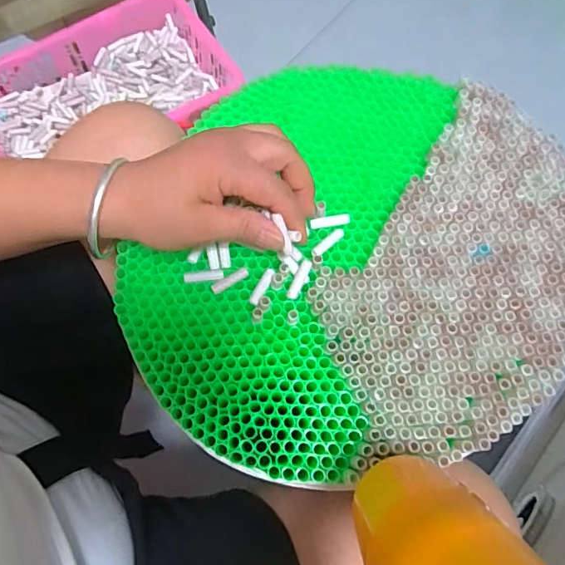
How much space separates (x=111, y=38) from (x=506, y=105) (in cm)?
52.8

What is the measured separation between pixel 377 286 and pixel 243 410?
0.122 metres

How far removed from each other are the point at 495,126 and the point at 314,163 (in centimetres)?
13.8

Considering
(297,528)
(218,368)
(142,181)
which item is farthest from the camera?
(297,528)

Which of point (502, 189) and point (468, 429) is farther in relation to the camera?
point (502, 189)

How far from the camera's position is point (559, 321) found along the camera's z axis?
324 mm

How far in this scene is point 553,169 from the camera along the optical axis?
1.182ft

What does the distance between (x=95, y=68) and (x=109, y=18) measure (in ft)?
0.228

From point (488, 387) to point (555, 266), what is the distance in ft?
0.328

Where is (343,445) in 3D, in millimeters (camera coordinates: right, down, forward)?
(39, 105, 306)

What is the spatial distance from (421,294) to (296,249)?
9.0 centimetres

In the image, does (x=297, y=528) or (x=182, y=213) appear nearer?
(x=182, y=213)

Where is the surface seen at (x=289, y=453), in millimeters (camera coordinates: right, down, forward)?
(4, 109, 303)

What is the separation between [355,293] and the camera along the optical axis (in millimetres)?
324

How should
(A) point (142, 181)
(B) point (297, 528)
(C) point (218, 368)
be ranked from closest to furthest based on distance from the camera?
(A) point (142, 181), (C) point (218, 368), (B) point (297, 528)

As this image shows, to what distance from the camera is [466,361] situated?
0.313 meters

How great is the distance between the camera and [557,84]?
1.177m

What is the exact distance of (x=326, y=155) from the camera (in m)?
0.371

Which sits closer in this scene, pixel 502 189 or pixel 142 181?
pixel 142 181

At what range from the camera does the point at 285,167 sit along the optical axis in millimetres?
312

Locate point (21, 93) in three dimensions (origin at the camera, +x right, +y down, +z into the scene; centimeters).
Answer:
(-35.6, -25.7, 62.6)

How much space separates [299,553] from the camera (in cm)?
33.5

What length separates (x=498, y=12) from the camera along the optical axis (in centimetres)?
122.7
